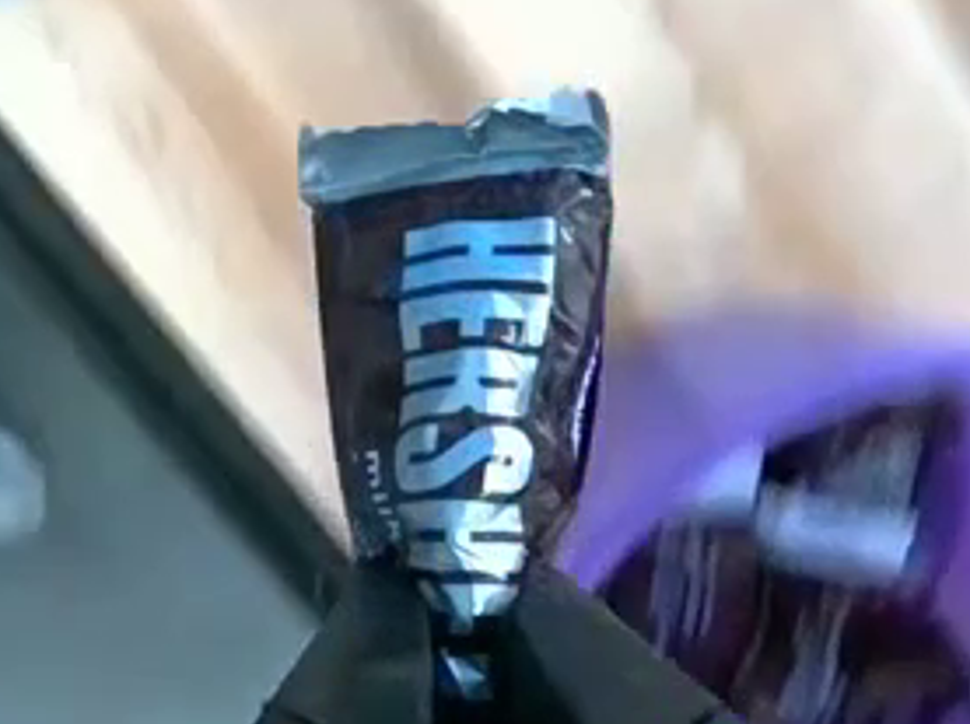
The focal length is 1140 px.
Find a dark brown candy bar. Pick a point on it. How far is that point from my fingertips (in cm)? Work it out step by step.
Where the fingertips would meet: pixel (483, 614), depth ≈ 10.9 cm
Dark brown candy bar: pixel (460, 208), depth ≈ 9.8 cm
Ahead = object depth - fingertip depth = 9.8 - 10.9 = -1.1 cm
Right of the fingertips ≈ -0.3 cm
Down from the fingertips ≈ -3.7 cm
Straight-line distance = √(ahead² + right² + down²) = √((-1.1)² + (-0.3)² + (-3.7)²) = 3.9 cm
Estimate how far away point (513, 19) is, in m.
0.254
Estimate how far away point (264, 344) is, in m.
0.278
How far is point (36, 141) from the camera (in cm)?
26.2
